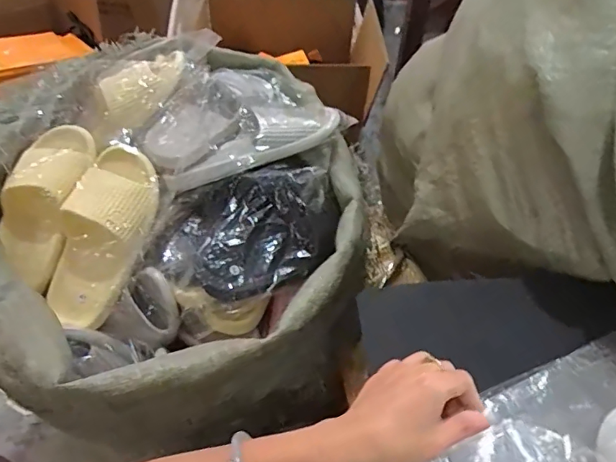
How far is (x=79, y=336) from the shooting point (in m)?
0.626

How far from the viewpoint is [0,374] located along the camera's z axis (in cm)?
54.1

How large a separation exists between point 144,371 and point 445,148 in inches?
16.97

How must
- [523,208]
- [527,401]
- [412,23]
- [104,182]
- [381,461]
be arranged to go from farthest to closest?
[412,23], [104,182], [523,208], [527,401], [381,461]

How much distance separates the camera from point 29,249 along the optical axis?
27.20 inches

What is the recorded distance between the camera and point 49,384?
1.567 feet

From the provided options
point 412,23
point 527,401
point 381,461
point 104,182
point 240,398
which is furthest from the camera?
point 412,23

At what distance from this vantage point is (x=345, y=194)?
28.51 inches

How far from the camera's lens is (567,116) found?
45.9cm

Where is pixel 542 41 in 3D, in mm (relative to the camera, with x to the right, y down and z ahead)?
(226, -183, 486)

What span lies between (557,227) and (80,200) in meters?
0.581

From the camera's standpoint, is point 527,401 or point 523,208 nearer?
point 527,401

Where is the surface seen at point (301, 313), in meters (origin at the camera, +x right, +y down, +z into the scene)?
(-0.008, 0.095, 0.572)

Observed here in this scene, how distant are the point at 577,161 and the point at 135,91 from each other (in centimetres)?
59.9

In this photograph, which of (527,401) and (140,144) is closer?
(527,401)

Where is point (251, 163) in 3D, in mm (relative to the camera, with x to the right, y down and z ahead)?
(-81, -96, 710)

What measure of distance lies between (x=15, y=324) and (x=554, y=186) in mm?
627

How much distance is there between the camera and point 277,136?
73.8cm

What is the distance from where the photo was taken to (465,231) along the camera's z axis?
61.7 centimetres

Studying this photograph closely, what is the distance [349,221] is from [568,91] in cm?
31.0

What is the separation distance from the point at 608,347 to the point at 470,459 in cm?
18.6

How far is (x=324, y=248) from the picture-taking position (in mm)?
706

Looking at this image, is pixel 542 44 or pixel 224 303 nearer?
pixel 542 44
